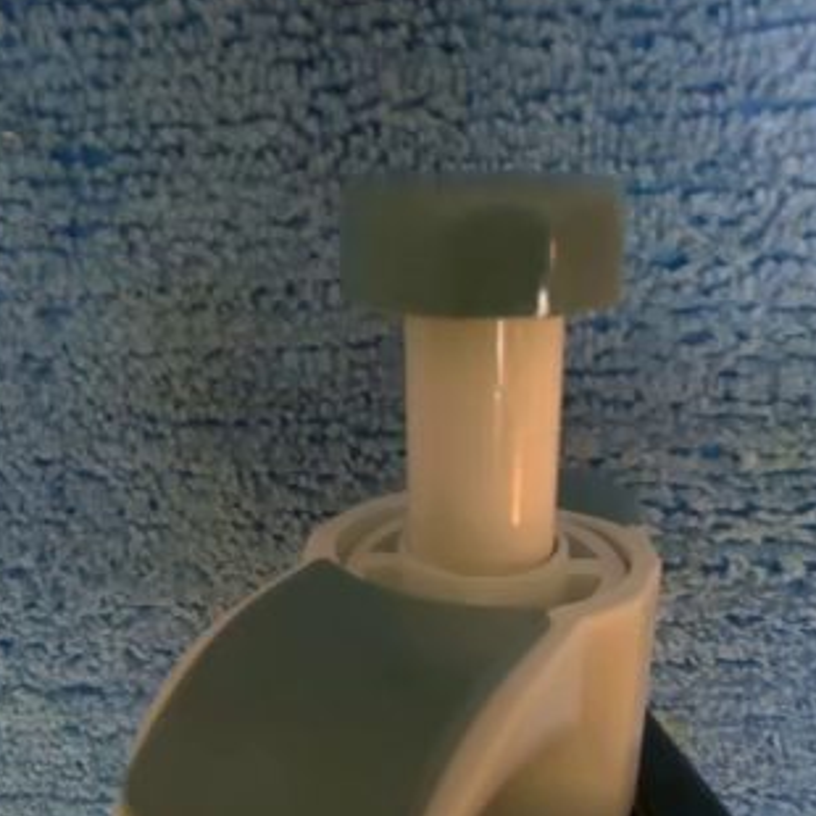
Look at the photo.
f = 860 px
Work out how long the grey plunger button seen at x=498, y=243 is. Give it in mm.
~22 mm
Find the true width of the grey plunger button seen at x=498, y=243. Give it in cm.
~1.0 cm
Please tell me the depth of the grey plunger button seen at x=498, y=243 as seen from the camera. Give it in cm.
~6.3 cm
